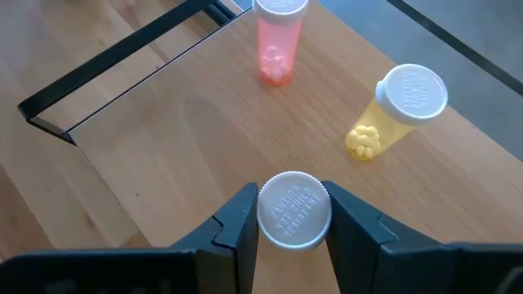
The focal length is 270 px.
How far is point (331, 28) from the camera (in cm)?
20.6
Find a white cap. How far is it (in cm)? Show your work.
Pixel: (295, 210)
Opposite edges: (294, 171), (294, 249)
Span in pixels = 249 - 171 = 78 px
Real span ~ 2.6 cm
Distance = focal length * real span / span in pixels = 270 * 2.6 / 78 = 9.0 cm
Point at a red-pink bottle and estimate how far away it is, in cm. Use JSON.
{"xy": [276, 41], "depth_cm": 14.3}
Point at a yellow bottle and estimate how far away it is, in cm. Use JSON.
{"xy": [392, 110], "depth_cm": 10.8}
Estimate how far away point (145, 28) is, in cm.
15.2
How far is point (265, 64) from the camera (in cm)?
16.9
